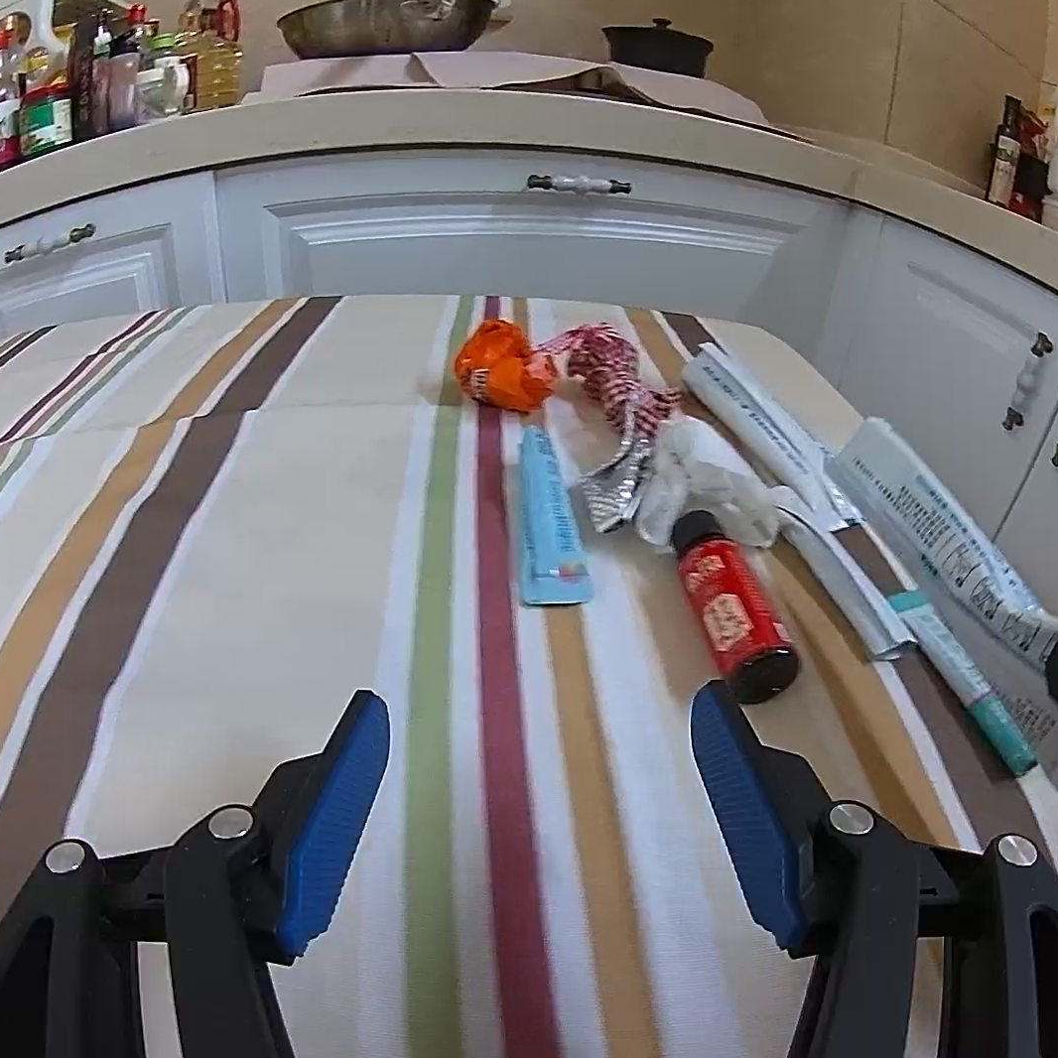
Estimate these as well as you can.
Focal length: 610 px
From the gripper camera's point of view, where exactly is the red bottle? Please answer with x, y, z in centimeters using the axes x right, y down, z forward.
(5.8, 2.6, 16.3)

